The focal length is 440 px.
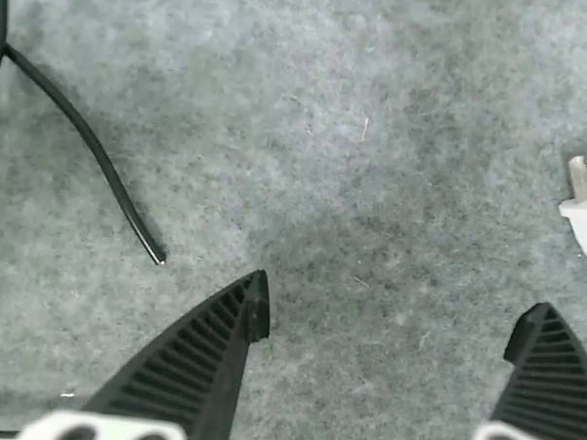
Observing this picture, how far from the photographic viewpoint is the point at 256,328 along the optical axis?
0.115 meters

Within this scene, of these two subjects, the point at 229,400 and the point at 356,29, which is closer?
the point at 229,400

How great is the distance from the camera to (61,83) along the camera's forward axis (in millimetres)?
139

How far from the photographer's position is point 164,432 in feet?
0.235

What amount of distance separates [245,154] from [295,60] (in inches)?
1.40

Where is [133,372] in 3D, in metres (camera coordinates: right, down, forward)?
(-0.031, 0.029, 0.086)

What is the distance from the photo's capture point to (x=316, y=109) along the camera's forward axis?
0.146 meters

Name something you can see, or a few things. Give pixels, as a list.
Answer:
- black cable (87, 137)

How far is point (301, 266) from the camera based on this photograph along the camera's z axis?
0.476 feet

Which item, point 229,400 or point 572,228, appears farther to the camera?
point 572,228

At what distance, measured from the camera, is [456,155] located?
0.493ft

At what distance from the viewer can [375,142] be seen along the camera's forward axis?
0.148 m

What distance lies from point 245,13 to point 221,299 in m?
0.094

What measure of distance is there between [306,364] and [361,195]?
59 mm

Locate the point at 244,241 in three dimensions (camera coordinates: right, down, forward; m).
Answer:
(-0.016, 0.007, 0.144)

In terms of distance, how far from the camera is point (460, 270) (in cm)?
15.0

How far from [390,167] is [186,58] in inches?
2.98
